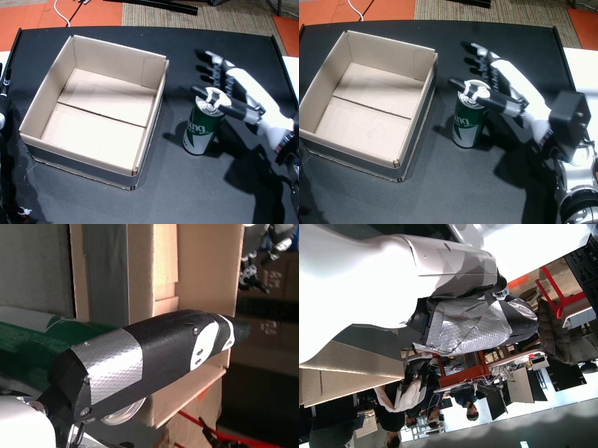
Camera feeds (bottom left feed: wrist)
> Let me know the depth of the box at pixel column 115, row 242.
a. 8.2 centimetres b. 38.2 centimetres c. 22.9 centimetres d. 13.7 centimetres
c
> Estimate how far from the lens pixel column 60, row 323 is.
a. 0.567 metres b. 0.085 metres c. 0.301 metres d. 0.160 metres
d
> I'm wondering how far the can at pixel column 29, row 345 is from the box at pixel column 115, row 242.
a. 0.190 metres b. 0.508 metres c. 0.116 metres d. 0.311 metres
c
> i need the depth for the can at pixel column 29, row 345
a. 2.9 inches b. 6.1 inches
b
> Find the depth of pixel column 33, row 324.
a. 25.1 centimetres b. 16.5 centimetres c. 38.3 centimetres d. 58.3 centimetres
b
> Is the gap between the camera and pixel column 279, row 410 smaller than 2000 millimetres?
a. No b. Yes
a
